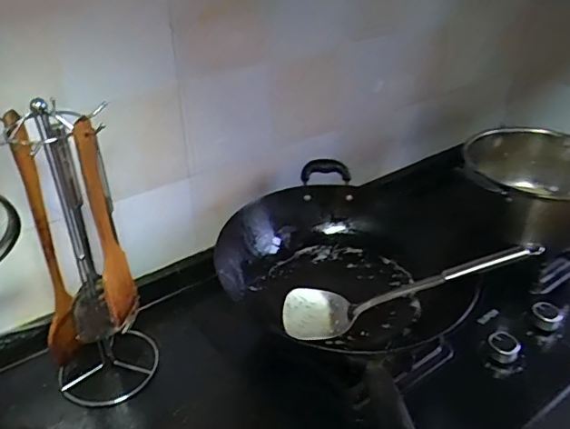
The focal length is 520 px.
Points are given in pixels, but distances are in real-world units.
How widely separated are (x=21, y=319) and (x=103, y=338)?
0.114 m

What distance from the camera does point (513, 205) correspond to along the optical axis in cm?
77.7

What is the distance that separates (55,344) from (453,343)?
575 millimetres

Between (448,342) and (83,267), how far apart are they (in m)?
0.523

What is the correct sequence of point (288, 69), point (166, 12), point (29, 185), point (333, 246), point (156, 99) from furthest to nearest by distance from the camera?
point (288, 69) → point (333, 246) → point (156, 99) → point (166, 12) → point (29, 185)

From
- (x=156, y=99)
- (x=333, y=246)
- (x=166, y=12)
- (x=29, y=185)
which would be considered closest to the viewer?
(x=29, y=185)

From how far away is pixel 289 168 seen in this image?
1.486 m

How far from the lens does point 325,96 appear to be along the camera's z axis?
1.171 meters

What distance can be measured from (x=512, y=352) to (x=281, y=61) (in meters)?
0.677

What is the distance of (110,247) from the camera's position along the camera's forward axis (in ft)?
2.052

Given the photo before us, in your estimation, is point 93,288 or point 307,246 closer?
point 93,288

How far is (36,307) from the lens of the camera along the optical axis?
740mm

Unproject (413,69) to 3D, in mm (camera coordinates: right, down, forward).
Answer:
(263, -297, 1071)

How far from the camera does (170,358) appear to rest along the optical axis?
770 millimetres

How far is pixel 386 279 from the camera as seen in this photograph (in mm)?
809

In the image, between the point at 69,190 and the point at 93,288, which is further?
the point at 93,288

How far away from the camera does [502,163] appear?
37.65 inches

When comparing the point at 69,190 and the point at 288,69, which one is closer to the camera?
the point at 69,190

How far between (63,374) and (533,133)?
2.796 ft

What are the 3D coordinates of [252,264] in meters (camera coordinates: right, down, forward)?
(-0.048, 0.076, 0.785)

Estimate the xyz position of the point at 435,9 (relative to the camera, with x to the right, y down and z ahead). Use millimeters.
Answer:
(211, -288, 735)

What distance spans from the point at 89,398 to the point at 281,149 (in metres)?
0.852

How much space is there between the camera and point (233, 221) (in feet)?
2.582
